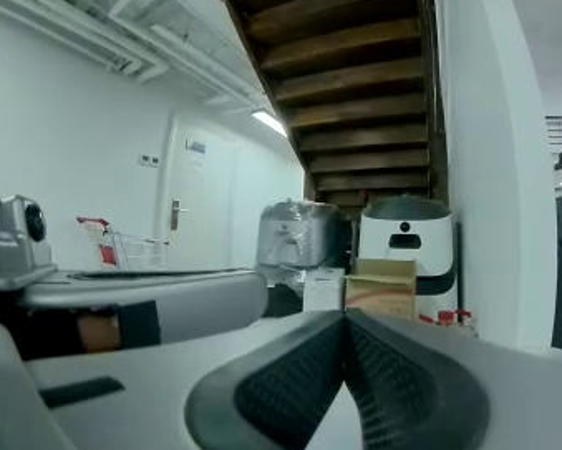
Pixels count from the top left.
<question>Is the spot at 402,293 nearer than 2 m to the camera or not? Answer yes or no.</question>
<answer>yes</answer>
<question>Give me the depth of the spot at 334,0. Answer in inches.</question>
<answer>The depth is 44.8 in.</answer>
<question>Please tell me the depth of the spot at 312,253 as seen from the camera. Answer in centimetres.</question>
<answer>157.9 cm from the camera.</answer>
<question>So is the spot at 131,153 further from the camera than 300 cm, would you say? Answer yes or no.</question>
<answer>no</answer>
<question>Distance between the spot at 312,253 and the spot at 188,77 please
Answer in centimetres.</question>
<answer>Approximately 237.3 cm.</answer>
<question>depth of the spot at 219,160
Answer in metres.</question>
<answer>Looks like 3.310 m.</answer>
